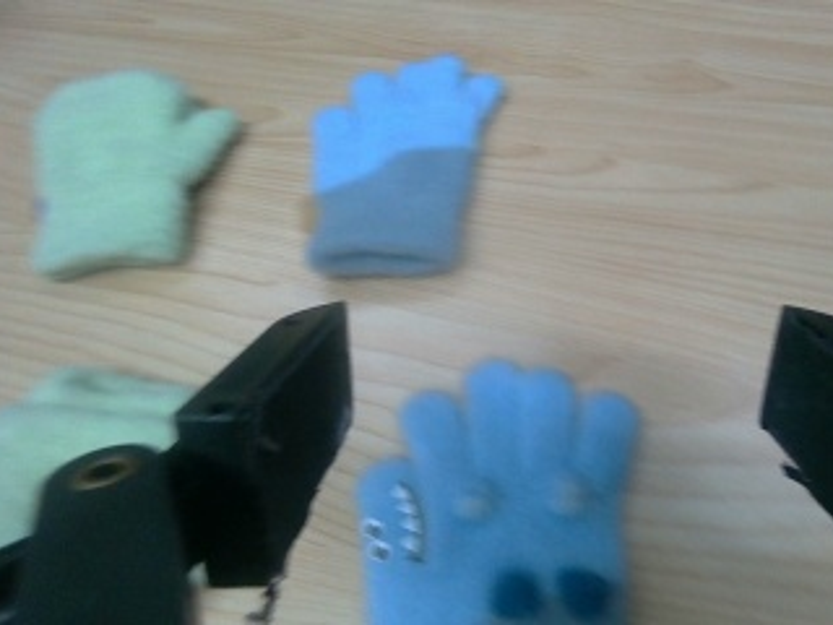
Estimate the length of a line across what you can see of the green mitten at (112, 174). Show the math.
True span ~ 7.0 cm
Opposite edges: (37, 173), (203, 176)
Span in the image = sqrt((203 - 37)**2 + (176 - 173)**2) = 166 px
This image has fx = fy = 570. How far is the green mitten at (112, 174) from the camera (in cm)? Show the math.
Distance from the camera = focal length * true span / span in the image = 570 * 7.0 / 166 = 24.0 cm
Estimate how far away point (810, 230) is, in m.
0.224
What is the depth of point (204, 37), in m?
0.321
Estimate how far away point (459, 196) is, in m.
0.228
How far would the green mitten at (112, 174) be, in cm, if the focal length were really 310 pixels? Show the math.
Distance from the camera = focal length * true span / span in the image = 310 * 7.0 / 166 = 13.1 cm
